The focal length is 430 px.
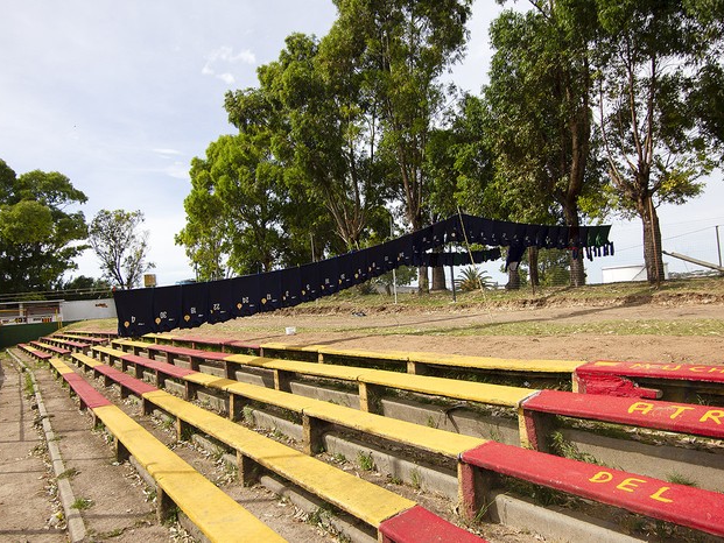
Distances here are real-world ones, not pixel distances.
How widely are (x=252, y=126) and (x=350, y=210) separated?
7.10m

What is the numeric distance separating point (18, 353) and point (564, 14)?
25.6 metres

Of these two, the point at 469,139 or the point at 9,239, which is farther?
the point at 9,239

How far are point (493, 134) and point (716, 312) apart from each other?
9.78 meters

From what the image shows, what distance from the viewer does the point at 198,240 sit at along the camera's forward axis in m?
33.9

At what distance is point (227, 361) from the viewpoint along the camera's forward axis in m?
6.20

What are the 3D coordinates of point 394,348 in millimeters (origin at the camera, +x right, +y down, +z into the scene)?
(440, 1050, 5883)

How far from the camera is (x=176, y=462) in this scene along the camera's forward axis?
3.57m

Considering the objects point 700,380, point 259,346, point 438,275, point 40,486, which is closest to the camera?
point 700,380

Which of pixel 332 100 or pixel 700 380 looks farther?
pixel 332 100

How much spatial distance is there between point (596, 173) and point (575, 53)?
542 cm

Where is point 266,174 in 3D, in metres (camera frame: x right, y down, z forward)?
(-5.50, -5.59, 24.89)

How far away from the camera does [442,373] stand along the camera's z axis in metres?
4.48

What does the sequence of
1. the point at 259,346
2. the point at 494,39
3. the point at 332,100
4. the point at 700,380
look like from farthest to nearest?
the point at 332,100 → the point at 494,39 → the point at 259,346 → the point at 700,380

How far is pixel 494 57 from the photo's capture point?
1505 cm

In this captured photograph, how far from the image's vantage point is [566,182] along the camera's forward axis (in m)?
15.2

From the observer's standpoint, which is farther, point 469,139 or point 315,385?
point 469,139

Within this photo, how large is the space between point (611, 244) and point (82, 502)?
50.0ft

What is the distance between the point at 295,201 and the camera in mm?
25916

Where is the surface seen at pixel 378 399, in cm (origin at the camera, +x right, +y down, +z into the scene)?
(15, 122, 415)

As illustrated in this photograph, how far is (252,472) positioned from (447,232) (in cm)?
774

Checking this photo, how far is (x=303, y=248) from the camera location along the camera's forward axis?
3085 cm

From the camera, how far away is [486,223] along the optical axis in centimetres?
1095
